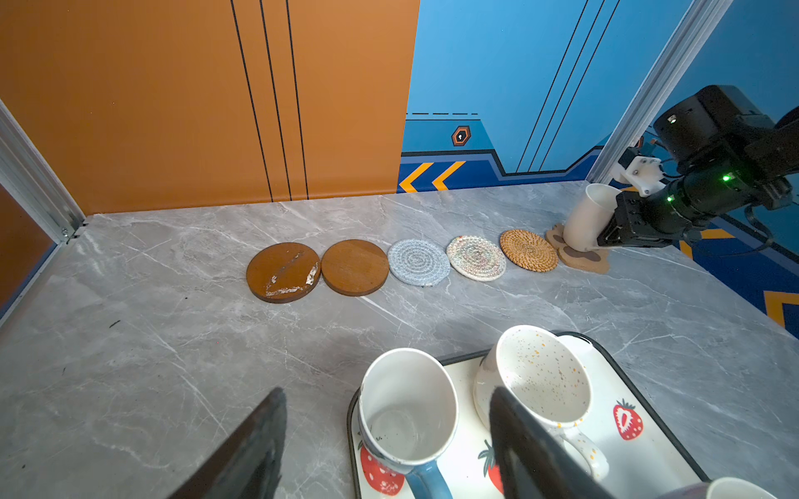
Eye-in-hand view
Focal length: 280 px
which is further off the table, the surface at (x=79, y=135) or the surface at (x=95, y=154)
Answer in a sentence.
The surface at (x=79, y=135) is higher.

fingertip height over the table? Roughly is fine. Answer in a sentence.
The tips are 24 cm up.

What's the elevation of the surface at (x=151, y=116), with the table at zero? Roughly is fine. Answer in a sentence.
Its height is 15 cm.

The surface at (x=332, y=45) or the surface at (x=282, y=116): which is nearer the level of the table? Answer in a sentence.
It's the surface at (x=282, y=116).

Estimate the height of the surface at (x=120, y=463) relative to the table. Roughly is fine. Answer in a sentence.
It's 0 cm up.

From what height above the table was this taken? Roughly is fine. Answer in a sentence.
It's 35 cm up.

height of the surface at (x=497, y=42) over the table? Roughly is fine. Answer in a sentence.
It's 27 cm up.

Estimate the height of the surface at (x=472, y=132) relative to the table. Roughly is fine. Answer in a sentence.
It's 12 cm up.

